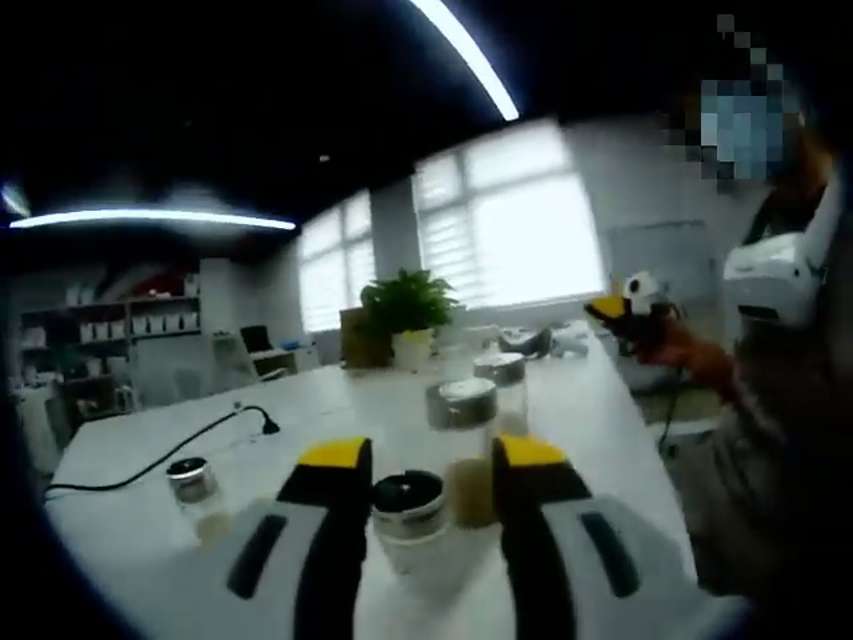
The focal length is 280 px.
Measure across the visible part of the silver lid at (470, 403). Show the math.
True size ≈ 5.1 cm
Endpoints: (427, 403), (496, 403)
Size in pixels = 496 - 427 = 69 px
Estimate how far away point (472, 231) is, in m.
2.619
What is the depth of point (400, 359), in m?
1.006
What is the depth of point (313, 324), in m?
4.034
